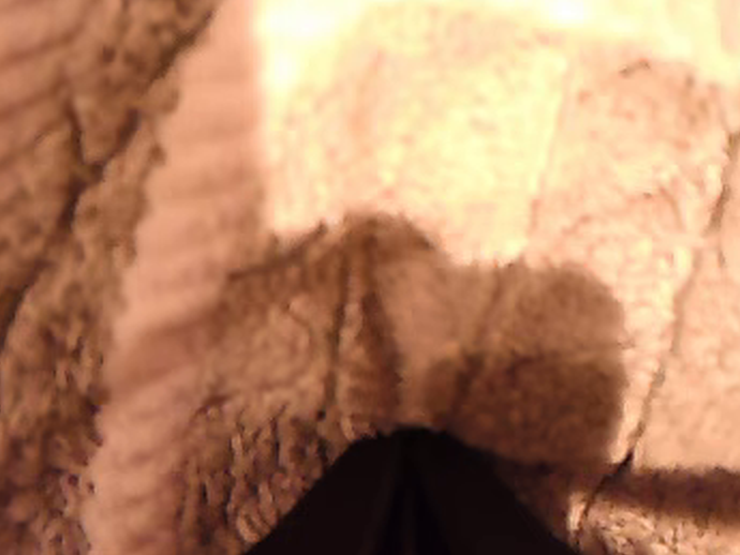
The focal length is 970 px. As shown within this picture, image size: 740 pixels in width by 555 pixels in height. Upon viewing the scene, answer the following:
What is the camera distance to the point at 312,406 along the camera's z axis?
0.118 meters

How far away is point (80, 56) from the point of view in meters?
0.096

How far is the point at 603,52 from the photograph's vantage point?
10.0 centimetres

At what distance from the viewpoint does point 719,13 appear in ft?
0.331

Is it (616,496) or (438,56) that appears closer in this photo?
(438,56)

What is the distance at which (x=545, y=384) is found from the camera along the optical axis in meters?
0.119

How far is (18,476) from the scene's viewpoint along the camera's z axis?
0.116m

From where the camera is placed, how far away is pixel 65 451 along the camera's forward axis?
115 millimetres

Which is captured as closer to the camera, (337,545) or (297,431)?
(337,545)

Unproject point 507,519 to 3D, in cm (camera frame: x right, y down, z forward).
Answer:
(1.4, 2.4, 10.0)

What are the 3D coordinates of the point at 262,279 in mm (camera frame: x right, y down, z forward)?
(-12, 0, 108)

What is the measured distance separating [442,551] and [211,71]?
53 millimetres

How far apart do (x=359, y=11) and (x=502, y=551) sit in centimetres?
5.4

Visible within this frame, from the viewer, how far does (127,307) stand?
104mm

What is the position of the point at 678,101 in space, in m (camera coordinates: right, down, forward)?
(0.033, -0.019, 0.103)

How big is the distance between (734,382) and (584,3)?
4.9 cm

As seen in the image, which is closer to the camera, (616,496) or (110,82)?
(110,82)

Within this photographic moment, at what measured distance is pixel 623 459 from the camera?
0.400ft

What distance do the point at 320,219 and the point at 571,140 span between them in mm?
29

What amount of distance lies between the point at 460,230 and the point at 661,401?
0.032 m

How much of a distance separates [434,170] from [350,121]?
11mm
